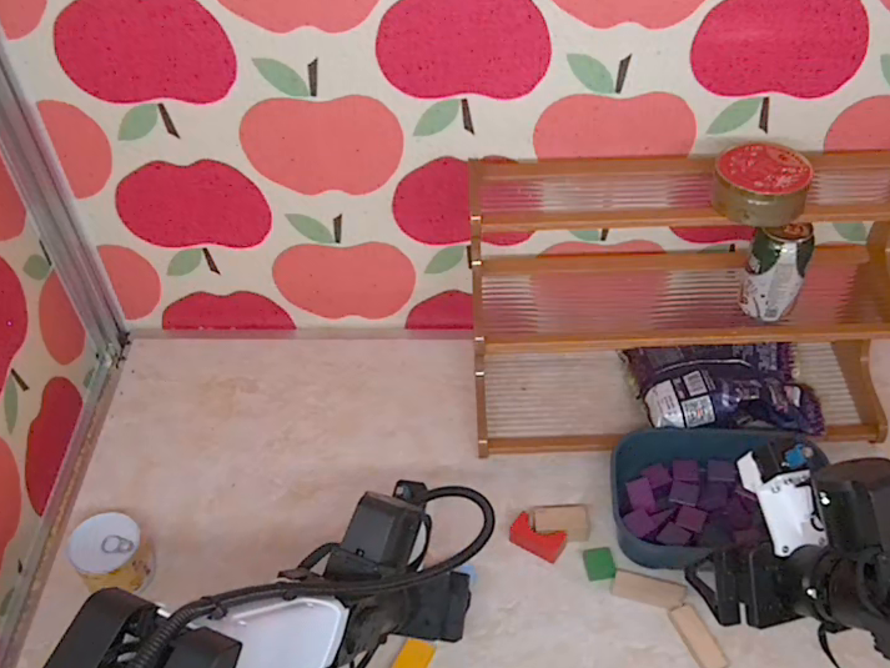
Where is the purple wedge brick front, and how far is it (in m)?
(640, 498), 1.040 m
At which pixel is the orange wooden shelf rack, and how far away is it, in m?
(613, 294), 1.218 m
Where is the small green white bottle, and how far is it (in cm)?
(772, 285), 98.4 cm
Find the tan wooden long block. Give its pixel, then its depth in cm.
(698, 638), 94.8 cm
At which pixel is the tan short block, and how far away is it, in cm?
(576, 520), 102.8 cm
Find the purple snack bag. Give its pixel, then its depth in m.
(685, 385), 1.083 m
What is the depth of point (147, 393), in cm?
118.2
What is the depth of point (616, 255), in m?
1.159
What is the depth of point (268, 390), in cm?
117.3
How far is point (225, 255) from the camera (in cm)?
117.3
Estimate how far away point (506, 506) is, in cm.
105.9
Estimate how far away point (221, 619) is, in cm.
55.0
